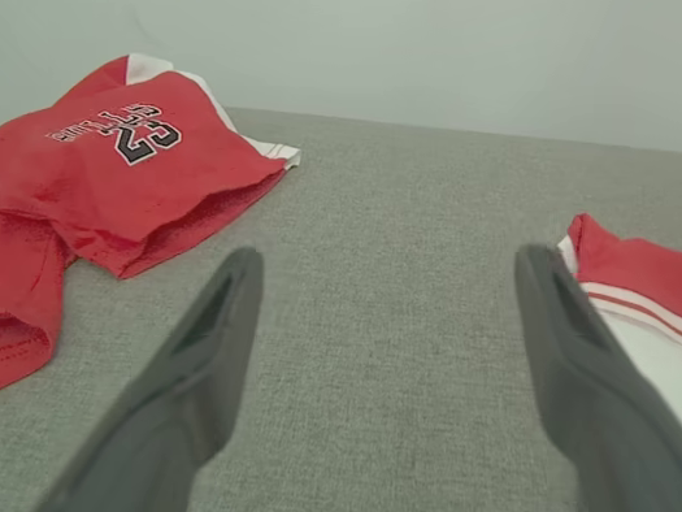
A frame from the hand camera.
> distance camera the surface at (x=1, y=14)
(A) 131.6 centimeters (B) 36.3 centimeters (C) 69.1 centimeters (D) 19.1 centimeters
C
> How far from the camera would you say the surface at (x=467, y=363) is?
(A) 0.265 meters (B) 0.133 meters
A
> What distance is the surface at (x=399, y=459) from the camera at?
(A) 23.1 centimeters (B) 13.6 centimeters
A
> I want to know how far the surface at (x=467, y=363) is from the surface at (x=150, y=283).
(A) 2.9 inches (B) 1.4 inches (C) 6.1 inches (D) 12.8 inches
C
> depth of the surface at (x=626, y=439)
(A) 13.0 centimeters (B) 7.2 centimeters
B
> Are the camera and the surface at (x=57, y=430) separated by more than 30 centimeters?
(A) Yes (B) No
B
